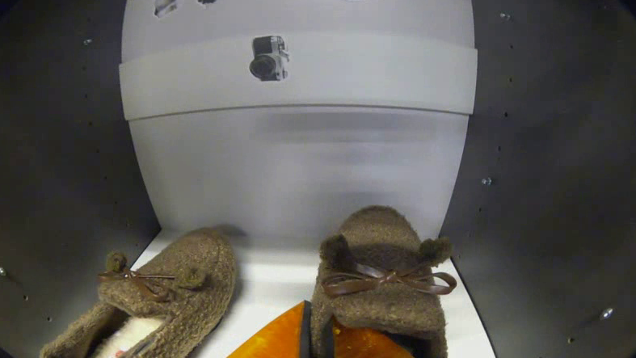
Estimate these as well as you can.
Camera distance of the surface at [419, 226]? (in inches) Approx. 10.5 inches.
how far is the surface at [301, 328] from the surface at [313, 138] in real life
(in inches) Approx. 6.9 inches.
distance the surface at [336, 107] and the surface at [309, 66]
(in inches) Approx. 1.8 inches.
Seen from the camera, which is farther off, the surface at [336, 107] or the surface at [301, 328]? The surface at [336, 107].
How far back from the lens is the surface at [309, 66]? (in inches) Approx. 8.1 inches.
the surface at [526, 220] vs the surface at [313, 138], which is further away The surface at [313, 138].
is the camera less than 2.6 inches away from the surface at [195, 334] No.
